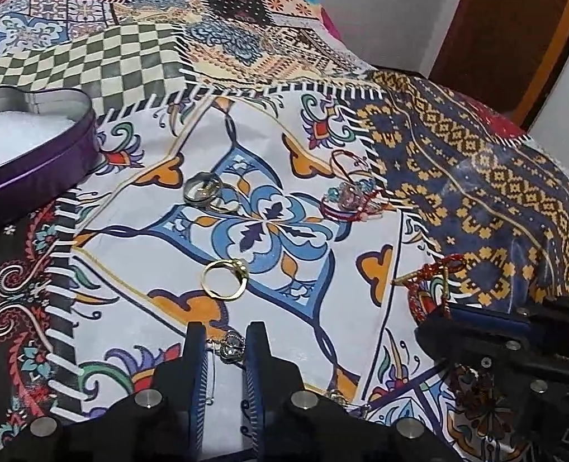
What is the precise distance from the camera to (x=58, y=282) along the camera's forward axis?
0.371ft

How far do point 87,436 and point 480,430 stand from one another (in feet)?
0.512

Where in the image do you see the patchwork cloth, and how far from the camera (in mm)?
(479,178), 238 mm

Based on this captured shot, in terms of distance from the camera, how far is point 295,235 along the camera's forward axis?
170 mm

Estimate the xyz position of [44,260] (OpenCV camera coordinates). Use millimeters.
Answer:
(-102, 12, 121)

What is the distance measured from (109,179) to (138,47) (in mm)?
126

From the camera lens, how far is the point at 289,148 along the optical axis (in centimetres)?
21.3

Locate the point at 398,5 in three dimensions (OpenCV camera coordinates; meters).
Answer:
(0.712, -1.290, 1.604)

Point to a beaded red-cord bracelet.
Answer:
(350, 200)

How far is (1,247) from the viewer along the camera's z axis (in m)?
0.123

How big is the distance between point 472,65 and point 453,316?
7.106ft

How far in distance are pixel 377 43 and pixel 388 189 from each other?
1973mm

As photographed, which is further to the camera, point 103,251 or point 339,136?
point 339,136

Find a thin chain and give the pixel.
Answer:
(231, 347)

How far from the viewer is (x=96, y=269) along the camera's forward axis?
0.124m

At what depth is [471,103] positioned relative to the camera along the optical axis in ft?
0.986

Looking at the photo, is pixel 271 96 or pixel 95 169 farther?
pixel 271 96

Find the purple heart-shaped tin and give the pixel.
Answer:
[18,156]

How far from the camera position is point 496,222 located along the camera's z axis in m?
0.204

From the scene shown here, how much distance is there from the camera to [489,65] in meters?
1.586

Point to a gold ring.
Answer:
(224, 279)

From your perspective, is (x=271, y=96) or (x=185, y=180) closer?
(x=185, y=180)
